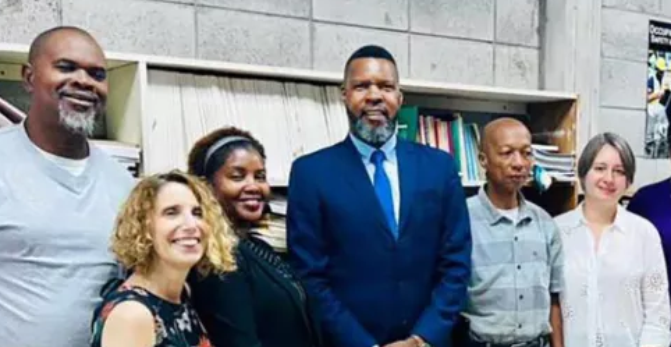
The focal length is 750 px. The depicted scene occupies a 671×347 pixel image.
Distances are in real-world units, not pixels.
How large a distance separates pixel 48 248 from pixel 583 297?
160cm

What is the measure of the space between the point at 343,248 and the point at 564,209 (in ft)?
4.40

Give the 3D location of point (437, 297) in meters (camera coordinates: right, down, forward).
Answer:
(0.29, 0.35, 2.07)

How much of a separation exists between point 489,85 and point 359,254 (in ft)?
4.92

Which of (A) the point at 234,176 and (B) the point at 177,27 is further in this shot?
(B) the point at 177,27

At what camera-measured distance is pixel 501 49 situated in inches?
130

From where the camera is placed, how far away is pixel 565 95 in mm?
2983

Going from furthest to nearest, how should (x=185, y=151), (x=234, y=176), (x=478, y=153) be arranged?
1. (x=478, y=153)
2. (x=185, y=151)
3. (x=234, y=176)

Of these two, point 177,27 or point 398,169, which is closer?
point 398,169

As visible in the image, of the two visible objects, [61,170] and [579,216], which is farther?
[579,216]

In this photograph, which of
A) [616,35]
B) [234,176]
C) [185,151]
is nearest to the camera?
[234,176]

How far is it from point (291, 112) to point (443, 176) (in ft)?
2.01

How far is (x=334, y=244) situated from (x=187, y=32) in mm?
1029

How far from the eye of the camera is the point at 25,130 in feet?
5.68

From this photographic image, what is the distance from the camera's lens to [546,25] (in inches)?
133

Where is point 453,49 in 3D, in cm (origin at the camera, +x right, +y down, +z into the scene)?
(50, -53, 318)

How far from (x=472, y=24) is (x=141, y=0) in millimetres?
1407

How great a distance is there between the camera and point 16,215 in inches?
63.7

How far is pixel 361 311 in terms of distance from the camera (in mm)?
2029

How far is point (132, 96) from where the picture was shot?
2.21 meters

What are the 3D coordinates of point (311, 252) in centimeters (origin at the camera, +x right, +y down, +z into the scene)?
(-7, 22, 203)

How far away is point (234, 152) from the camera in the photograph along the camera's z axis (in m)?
1.94

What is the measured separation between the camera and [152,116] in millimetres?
2230
